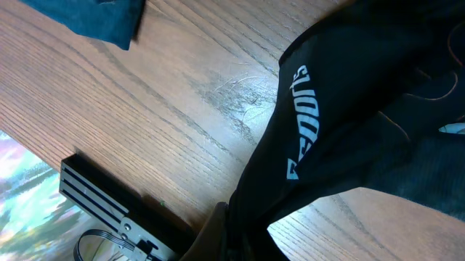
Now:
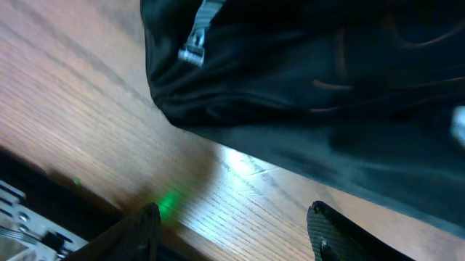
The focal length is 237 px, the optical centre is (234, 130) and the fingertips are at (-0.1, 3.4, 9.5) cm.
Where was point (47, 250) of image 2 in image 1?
[142, 255]
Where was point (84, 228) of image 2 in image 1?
[167, 239]
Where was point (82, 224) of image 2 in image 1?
[165, 235]
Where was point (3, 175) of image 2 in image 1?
[115, 197]
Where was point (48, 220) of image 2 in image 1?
[144, 230]
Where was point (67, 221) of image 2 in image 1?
[158, 232]
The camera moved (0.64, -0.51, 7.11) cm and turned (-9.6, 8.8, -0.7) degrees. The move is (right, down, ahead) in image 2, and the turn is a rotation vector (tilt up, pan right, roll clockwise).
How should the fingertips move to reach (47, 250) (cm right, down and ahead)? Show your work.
Match in image 1: (142, 255)
Lens distortion: small
Corrected for the turn = (142, 255) rotated by (9.6, -8.8, 0.7) degrees = (104, 214)
Parallax in x = 104 - 47 = 57 px
Pixels from centre = 104 - 234 = -130 px
Depth = (focal length · move right - pixels from centre · move ahead) / parallax = (237 · 0.64 - (-130) · 7.11) / 57 = (151.68 - (-924.3)) / 57 = 1075.98 / 57 = 18.9 cm
Right of the camera ≈ -15.1 cm
Down from the camera ≈ 9.7 cm
Offset = (right, down, depth) - fingertips = (-15.1, 9.7, 18.9) - (-0.1, 3.4, 9.5) = (-15.0, 6.3, 9.4) cm
Between the fingers? no
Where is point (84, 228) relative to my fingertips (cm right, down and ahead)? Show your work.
Match in image 1: (167, 239)
Lens distortion: small
Corrected for the turn = (167, 239) rotated by (9.6, -8.8, 0.7) degrees = (130, 197)
Parallax in x = 130 - 84 = 46 px
Pixels from centre = 130 - 234 = -104 px
Depth = (focal length · move right - pixels from centre · move ahead) / parallax = (237 · 0.64 - (-104) · 7.11) / 46 = (151.68 - (-739.44)) / 46 = 891.12 / 46 = 19.4 cm
Right of the camera = (x - centre x) · depth / focal length = (84 - 234) · 19.4 / 237 = -12.3 cm
Down from the camera = (y - centre y) · depth / focal length = (228 - 130) · 19.4 / 237 = 8.0 cm
Offset = (right, down, depth) - fingertips = (-12.3, 8.0, 19.4) - (-0.1, 3.4, 9.5) = (-12.2, 4.6, 9.9) cm
Between the fingers? no
